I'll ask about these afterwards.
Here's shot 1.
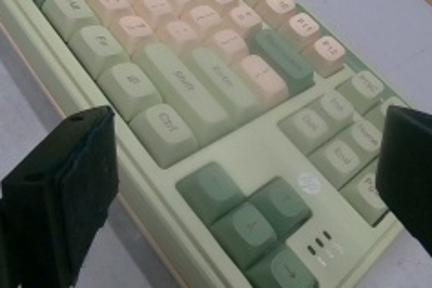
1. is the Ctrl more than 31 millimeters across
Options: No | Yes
No
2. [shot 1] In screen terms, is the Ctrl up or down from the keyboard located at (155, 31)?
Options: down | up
down
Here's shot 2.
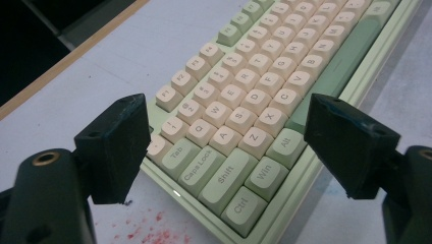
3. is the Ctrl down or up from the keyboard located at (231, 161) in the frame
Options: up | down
down
